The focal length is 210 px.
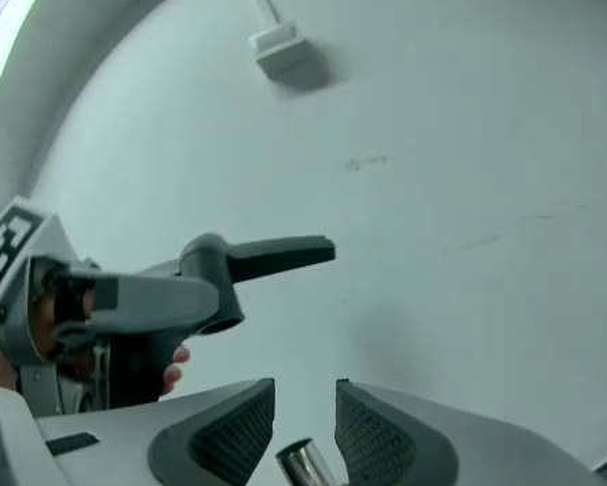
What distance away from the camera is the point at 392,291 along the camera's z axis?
27.6 cm

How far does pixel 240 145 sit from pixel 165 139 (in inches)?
8.82

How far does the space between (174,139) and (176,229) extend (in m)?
0.204

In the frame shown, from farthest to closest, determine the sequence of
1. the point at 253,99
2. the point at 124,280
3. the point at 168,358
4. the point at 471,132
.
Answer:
the point at 253,99
the point at 471,132
the point at 168,358
the point at 124,280

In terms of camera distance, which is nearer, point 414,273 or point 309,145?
point 414,273

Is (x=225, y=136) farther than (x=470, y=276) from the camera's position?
Yes

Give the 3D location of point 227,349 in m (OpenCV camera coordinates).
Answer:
(-0.148, 0.202, 0.355)

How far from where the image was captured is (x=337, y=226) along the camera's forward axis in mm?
301

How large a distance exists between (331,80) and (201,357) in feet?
1.895

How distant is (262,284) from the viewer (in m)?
0.335

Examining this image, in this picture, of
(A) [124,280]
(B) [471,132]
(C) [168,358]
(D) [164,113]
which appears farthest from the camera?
(D) [164,113]

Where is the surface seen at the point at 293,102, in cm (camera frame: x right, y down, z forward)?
(-1.6, -23.7, 32.3)

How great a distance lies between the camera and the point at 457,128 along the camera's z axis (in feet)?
0.821

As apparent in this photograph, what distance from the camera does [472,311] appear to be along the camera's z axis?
9.45 inches

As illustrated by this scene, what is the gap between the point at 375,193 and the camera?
0.287 metres

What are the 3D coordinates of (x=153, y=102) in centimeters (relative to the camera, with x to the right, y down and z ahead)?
(-39.4, -38.7, 44.1)

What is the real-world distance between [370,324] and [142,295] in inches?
11.15

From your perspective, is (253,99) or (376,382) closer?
(376,382)

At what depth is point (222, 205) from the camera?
0.361 meters

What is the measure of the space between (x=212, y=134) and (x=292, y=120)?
0.538 ft

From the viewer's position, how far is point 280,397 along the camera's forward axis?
321 millimetres

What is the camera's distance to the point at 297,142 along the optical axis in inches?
12.62

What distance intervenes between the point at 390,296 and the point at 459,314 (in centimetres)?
10.8
